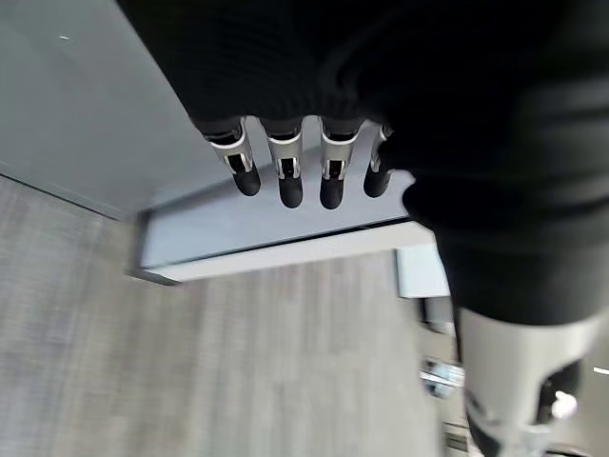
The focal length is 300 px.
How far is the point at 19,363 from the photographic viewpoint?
533 millimetres

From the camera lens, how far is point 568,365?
0.197ft

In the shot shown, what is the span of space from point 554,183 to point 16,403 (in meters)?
0.787

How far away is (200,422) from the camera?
80.6 centimetres

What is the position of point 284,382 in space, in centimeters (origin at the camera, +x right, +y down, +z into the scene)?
(-9.6, 49.9, 109.8)

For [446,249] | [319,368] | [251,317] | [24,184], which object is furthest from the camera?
[319,368]

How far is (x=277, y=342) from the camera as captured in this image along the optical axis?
1087 millimetres

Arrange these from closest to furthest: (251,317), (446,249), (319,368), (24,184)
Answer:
(446,249)
(24,184)
(251,317)
(319,368)

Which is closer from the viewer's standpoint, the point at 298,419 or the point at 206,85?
the point at 206,85

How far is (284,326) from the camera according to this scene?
1133 mm

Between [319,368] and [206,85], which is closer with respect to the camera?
[206,85]

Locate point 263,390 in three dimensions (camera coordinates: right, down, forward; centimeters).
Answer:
(-16.1, 48.6, 100.7)

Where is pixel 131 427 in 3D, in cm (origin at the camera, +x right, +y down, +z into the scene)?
(-39.9, 40.5, 66.8)

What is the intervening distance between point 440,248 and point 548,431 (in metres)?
0.047

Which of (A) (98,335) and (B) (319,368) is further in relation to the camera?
(B) (319,368)

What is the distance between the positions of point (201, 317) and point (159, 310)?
12.2cm

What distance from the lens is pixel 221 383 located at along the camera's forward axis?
0.876m

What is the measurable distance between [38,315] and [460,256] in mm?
754

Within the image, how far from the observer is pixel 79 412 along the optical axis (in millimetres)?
593

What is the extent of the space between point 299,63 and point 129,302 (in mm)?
788

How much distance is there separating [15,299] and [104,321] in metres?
0.158

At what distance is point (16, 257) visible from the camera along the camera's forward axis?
55.9 cm

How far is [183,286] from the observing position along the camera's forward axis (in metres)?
0.821
